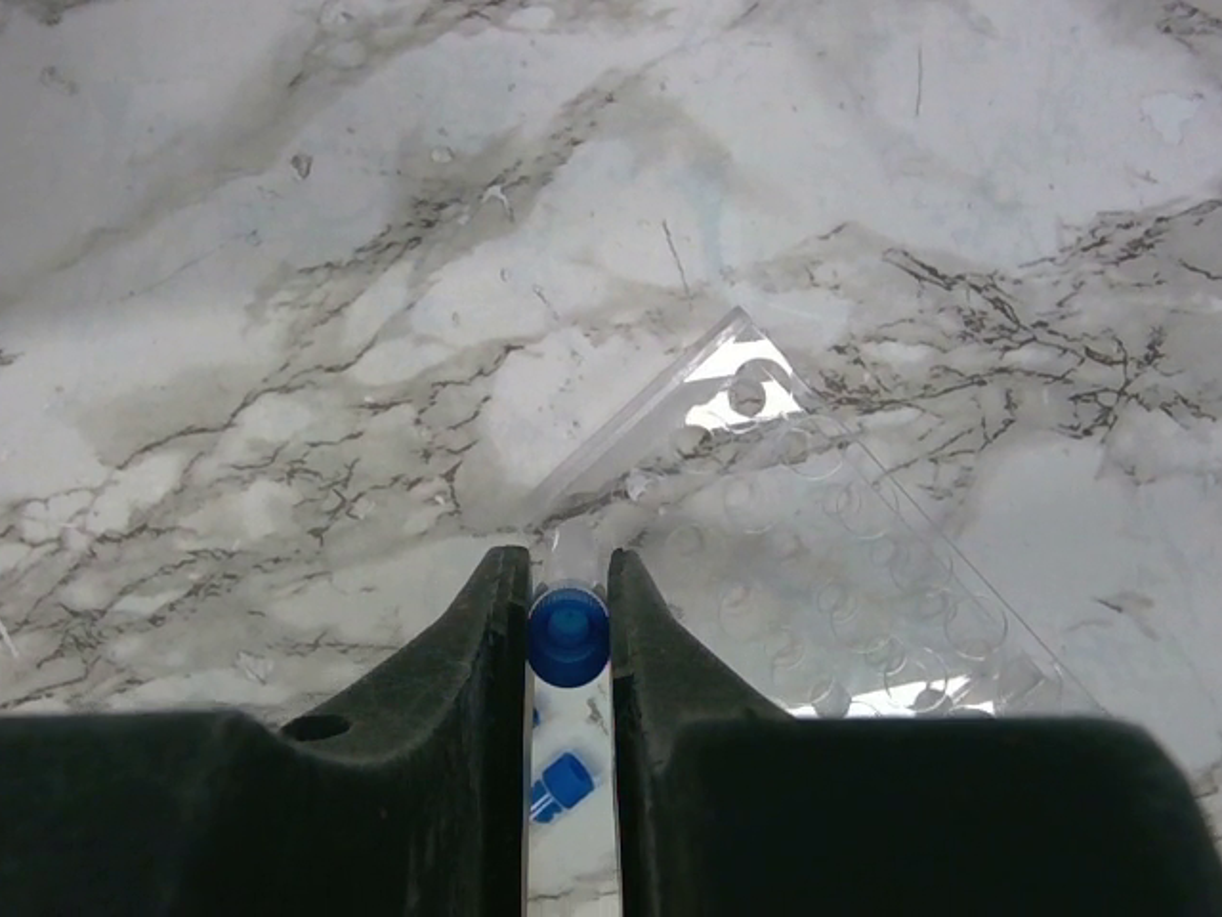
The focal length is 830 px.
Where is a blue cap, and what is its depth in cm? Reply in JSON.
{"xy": [566, 612], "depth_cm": 12.2}
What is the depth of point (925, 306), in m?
0.228
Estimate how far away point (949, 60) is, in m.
0.229
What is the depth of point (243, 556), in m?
0.237
